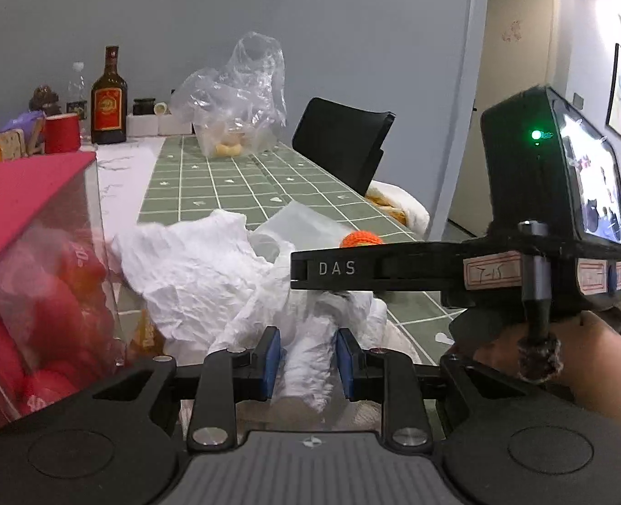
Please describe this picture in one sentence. A black gripper with two blue-tipped fingers is at a crumpled white wad on a table with a green checked surface, while a hand holds another black device on the right.
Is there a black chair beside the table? Yes, there is.
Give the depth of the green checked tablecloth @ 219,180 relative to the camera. 49.1 centimeters.
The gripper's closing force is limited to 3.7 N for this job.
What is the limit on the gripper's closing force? The closing force is limited to 3.7 N.
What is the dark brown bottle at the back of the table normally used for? It is normally used for holding and pouring a liquid.
